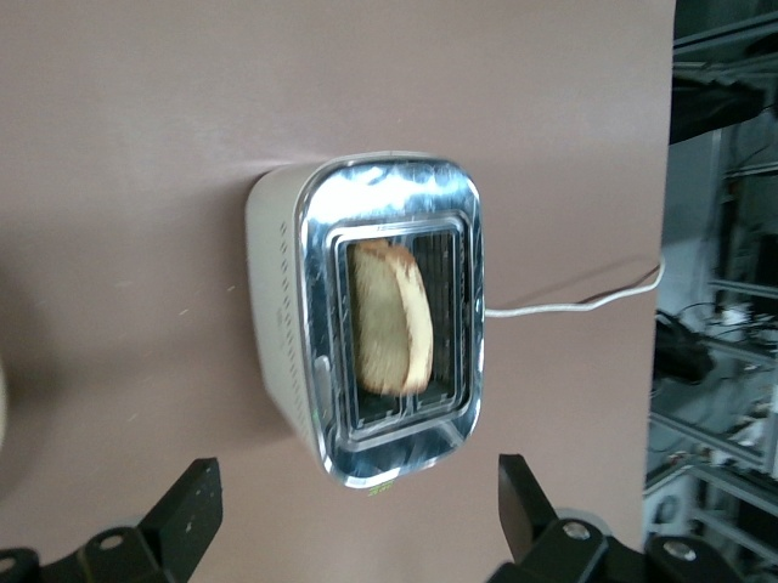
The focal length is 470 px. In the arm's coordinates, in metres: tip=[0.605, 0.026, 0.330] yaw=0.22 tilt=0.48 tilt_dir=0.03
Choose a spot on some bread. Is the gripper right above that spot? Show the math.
Bread: at (393, 322)
Spot straight below the gripper: (218, 294)
Gap right in the image ≈ 0.080 m
Gap up in the image ≈ 0.011 m (as if seen from straight overhead; perspective puts the point's pixel below the landing spot)
Image right, in the arm's axes = (cos(yaw), sin(yaw)) = (cos(0.22), sin(0.22)) = (0.976, 0.218)
Image up, in the arm's axes = (-sin(yaw), cos(yaw)) = (-0.218, 0.976)
Move = gap right × image right + gap up × image up = 0.080 × (0.976, 0.218) + 0.011 × (-0.218, 0.976) = (0.076, 0.028) m
New position = tip + move = (0.605, 0.026) + (0.076, 0.028) = (0.681, 0.054) m
Distance to move = √(0.076² + 0.028²) = 0.081 m
Lined up (within 0.02 m)? 0.081 ≥ 0.02, so no
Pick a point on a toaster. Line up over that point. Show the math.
Toaster: at (309, 211)
Spot straight below the gripper: (218, 294)
Gap right in the image ≈ 0.037 m
Gap up in the image ≈ 0.082 m
Image right, in the arm's axes = (cos(yaw), sin(yaw)) = (cos(0.22), sin(0.22)) = (0.976, 0.218)
Image up, in the arm's axes = (-sin(yaw), cos(yaw)) = (-0.218, 0.976)
Move = gap right × image right + gap up × image up = 0.037 × (0.976, 0.218) + 0.082 × (-0.218, 0.976) = (0.018, 0.088) m
New position = tip + move = (0.605, 0.026) + (0.018, 0.088) = (0.623, 0.114) m
Distance to move = √(0.018² + 0.088²) = 0.090 m
Lined up before moving (within 0.02 m)? 0.090 ≥ 0.02, so no
